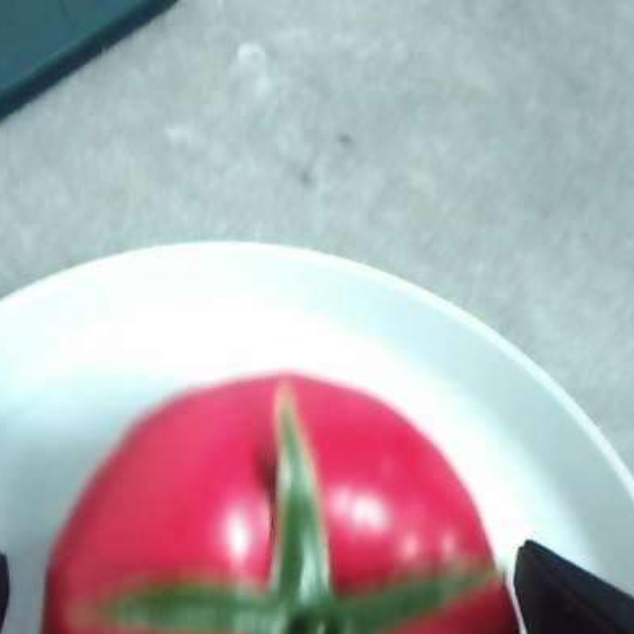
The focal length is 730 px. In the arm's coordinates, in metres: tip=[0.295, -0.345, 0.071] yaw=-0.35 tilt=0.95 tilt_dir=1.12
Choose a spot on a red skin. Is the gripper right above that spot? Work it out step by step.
Red skin: at (217, 537)
Going straight down, the gripper lands at: (270, 565)
Gap right in the picture ≈ -0.011 m
Gap up in the picture ≈ -0.006 m (measured parallel to the ground, though from here the point appears above the landing spot)
Picture right, in the arm's axes = (cos(yaw), sin(yaw)) = (cos(-0.35), sin(-0.35)) = (0.939, -0.343)
Picture up, in the arm's axes = (-sin(yaw), cos(yaw)) = (0.343, 0.939)
Move = gap right * picture right + gap up * picture up = -0.011 * (0.939, -0.343) + (-0.006) * (0.343, 0.939) = (-0.012, -0.002) m
Goal = tip + move = (0.295, -0.345) + (-0.012, -0.002) = (0.283, -0.347) m
Distance to move = sqrt((-0.012)^2 + (-0.002)^2) = 0.012 m
Lined up (within 0.02 m)? 0.012 < 0.02, so yes
